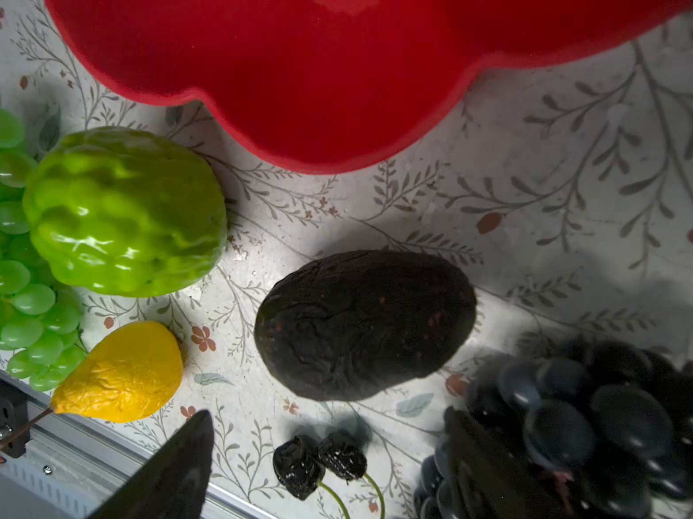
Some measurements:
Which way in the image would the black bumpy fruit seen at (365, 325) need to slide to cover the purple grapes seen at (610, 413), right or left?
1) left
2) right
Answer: 2) right
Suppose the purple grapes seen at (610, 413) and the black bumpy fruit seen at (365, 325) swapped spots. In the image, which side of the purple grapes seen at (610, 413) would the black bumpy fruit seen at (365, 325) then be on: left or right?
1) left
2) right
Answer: 2) right
